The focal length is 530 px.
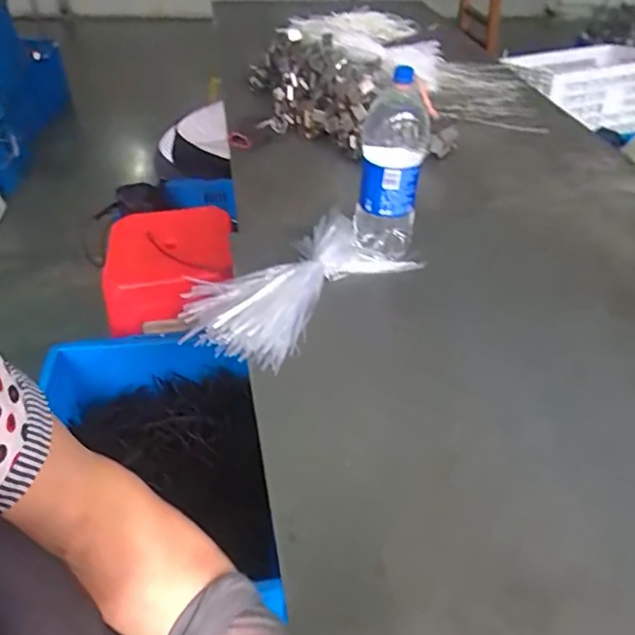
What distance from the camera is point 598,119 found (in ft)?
5.742

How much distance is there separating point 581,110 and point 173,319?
4.927ft

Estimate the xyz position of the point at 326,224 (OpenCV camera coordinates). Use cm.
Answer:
(1.7, -17.2, 98.2)

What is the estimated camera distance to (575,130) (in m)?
1.588

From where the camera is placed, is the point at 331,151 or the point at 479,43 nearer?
the point at 331,151

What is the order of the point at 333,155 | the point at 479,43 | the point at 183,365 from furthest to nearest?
the point at 479,43 > the point at 333,155 > the point at 183,365

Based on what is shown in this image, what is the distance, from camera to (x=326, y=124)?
1314 millimetres

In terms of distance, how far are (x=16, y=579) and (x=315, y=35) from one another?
1.484 m

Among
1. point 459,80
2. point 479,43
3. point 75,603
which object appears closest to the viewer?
point 75,603

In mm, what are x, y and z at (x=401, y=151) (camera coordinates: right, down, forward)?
(137, -271, 859)

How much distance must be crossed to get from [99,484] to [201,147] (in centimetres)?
208.4

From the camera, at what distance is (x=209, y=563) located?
38.1cm

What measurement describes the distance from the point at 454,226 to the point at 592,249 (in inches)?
11.26

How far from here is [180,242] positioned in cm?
122.6

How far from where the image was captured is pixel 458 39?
2.451 metres

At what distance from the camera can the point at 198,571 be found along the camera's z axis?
0.372 meters

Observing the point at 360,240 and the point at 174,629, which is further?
the point at 360,240

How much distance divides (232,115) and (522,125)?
81.9cm

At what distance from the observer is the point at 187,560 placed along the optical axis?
14.74 inches

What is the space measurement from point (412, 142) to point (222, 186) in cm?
124.9

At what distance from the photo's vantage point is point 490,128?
1463mm

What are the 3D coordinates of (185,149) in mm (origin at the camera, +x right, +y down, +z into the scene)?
(-544, -693, 2195)

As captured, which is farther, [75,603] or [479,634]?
[479,634]
